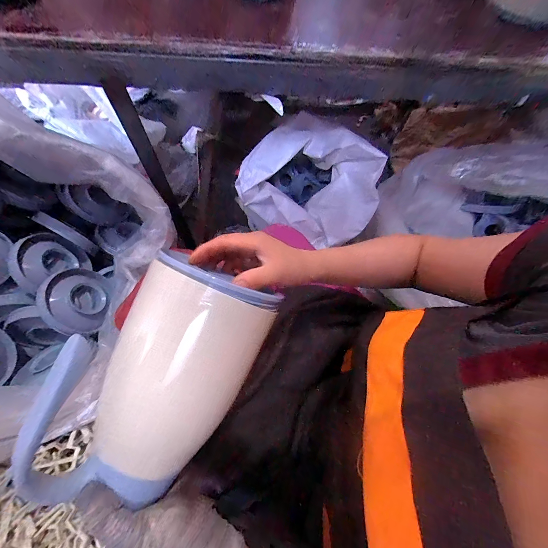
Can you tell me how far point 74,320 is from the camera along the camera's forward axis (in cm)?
50.0

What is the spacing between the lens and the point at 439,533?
16.8 cm

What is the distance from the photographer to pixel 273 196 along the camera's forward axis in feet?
2.17

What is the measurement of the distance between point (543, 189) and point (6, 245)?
3.759 feet

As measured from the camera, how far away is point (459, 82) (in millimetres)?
416

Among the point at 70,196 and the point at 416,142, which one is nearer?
the point at 70,196

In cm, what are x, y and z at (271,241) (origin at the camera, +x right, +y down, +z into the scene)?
(-0.3, -3.8, 30.4)

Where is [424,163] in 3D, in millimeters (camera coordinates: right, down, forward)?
(407, -300, 698)

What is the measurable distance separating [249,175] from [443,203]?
0.61 meters

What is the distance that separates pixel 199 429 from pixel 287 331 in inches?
8.21

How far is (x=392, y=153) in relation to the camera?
1.10 m

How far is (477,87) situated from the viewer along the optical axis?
44.2 cm

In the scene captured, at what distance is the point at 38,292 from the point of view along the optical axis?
1.558 ft

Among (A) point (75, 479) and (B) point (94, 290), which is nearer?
(A) point (75, 479)

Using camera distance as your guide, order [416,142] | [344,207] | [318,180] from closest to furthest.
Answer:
[344,207]
[318,180]
[416,142]

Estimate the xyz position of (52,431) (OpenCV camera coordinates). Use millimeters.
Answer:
(-354, 251, 412)

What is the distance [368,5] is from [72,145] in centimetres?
65.7

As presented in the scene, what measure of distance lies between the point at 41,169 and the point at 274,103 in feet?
1.36

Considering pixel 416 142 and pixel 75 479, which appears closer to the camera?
pixel 75 479

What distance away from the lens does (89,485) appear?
21.9cm

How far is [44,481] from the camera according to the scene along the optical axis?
7.98 inches

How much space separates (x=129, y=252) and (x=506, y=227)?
3.483 feet

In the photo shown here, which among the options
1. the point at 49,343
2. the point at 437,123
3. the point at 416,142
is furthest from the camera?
the point at 416,142
